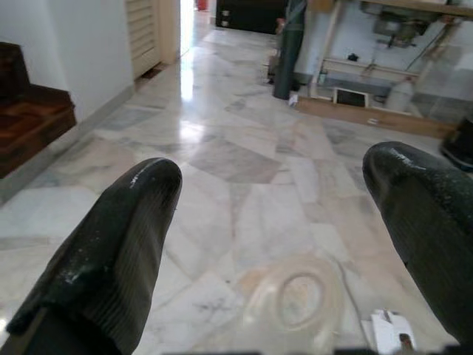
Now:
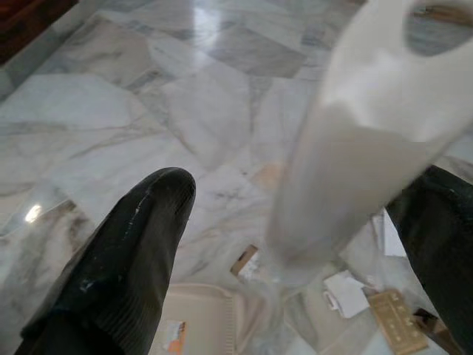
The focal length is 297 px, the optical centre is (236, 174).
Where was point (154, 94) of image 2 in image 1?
hidden
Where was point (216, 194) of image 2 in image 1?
[200, 307]
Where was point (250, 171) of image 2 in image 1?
[233, 278]
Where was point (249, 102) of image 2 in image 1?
[230, 208]
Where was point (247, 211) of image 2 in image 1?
[232, 323]
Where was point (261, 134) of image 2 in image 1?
[243, 239]
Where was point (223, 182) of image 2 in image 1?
[206, 292]
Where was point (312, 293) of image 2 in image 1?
out of view
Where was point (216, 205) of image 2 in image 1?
[200, 318]
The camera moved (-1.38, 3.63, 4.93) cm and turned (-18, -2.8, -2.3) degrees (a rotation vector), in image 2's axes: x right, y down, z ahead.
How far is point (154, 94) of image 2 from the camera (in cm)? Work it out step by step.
In image 1: hidden, so can't triangulate
Depth by eye ≈ 116.4 cm
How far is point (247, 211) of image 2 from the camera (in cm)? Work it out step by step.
In image 1: (232, 323)
Lens distortion: small
With the camera's turn undone = (232, 323) rotated by (18, 2.8, 2.3) degrees = (243, 219)
Shift in y = 219 − 211 = 8 px, too small to triangulate
Depth by eye ≈ 93.4 cm
